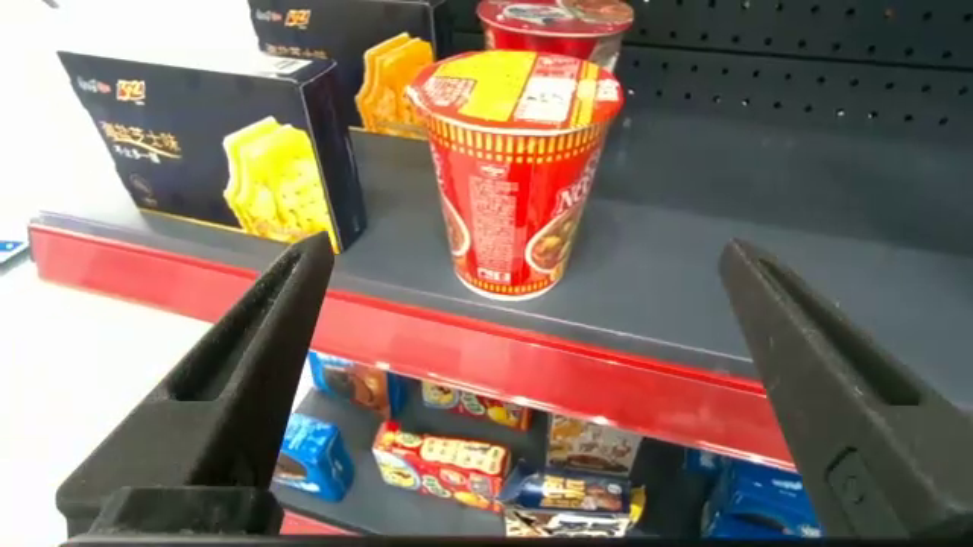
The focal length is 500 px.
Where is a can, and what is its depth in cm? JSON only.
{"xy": [519, 108], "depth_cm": 21.0}
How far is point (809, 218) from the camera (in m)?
0.334
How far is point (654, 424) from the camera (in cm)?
25.4
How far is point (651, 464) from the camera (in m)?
0.618
